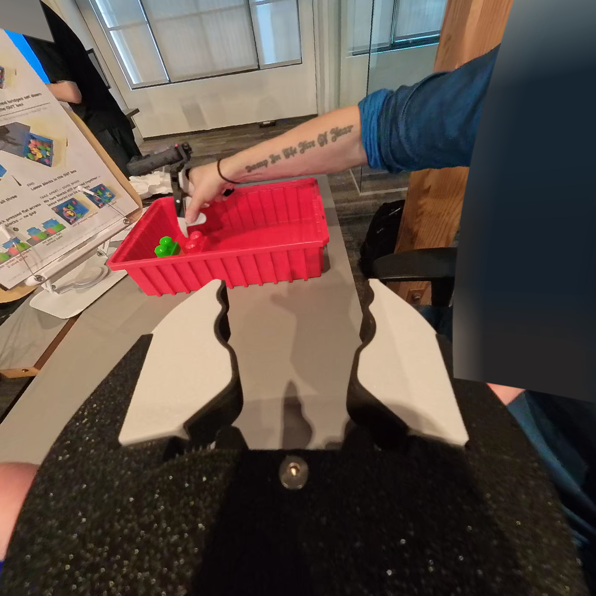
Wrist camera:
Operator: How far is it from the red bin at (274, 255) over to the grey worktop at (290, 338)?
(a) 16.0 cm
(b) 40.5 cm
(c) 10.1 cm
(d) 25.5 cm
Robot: (a) 16.0 cm
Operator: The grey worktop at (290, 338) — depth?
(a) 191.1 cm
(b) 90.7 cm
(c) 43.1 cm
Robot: (c) 43.1 cm
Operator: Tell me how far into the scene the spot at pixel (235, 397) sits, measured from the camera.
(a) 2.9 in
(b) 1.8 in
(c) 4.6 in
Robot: (a) 2.9 in
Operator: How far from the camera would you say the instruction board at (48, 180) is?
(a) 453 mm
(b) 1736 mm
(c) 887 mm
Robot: (a) 453 mm
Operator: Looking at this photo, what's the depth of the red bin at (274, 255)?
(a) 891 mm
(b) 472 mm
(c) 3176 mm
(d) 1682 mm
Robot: (b) 472 mm
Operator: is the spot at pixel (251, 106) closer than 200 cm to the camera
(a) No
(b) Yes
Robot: (a) No
